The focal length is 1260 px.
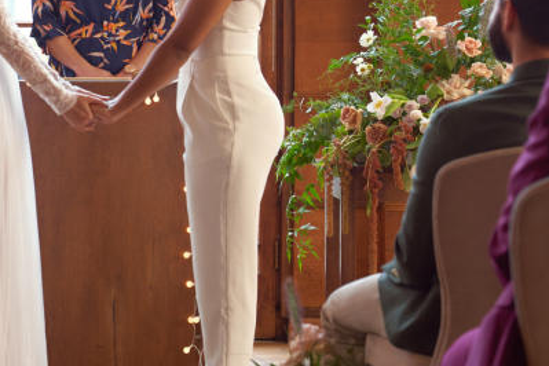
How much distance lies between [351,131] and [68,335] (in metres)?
1.16

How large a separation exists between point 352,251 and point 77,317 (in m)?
0.93

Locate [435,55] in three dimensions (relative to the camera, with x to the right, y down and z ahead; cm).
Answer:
(50, -40, 396)

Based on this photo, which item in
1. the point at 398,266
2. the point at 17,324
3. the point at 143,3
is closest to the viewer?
the point at 398,266

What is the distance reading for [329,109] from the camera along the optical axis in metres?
4.15

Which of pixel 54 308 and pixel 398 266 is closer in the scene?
pixel 398 266

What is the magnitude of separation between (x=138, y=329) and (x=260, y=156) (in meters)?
0.84

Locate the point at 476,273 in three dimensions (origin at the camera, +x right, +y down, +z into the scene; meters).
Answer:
(0.36, 0.16, 2.32)

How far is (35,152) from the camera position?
4.11m

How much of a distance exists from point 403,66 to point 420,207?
5.56 ft

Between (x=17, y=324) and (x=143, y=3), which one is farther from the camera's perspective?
(x=143, y=3)

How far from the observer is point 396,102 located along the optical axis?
3.84 metres

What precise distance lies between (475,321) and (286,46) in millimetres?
3640

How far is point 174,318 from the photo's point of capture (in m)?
4.19

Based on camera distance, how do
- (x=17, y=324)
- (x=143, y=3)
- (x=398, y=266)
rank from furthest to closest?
(x=143, y=3), (x=17, y=324), (x=398, y=266)

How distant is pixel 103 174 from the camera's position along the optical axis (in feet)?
13.5

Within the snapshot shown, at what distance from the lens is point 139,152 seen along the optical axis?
413 centimetres

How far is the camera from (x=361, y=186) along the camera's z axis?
402 cm

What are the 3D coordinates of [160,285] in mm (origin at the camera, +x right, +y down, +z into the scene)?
(-378, 339, 4177)

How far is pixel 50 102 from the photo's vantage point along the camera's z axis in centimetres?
378

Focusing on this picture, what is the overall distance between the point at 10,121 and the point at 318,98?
2453mm

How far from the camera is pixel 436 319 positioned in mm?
2443
